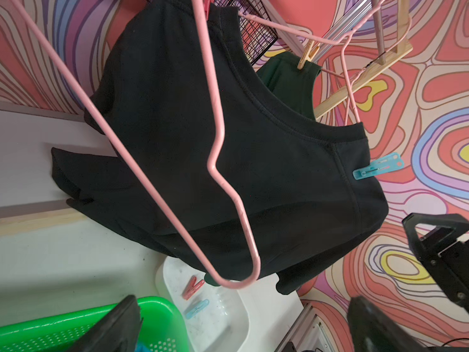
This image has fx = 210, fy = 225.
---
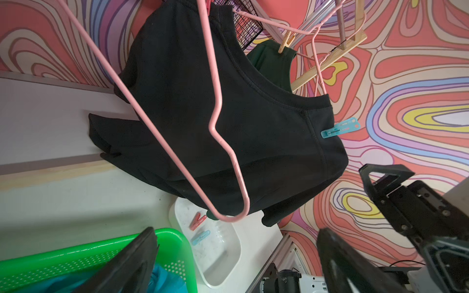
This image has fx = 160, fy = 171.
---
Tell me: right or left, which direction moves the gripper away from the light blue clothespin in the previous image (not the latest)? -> left
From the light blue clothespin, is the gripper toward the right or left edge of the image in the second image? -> left
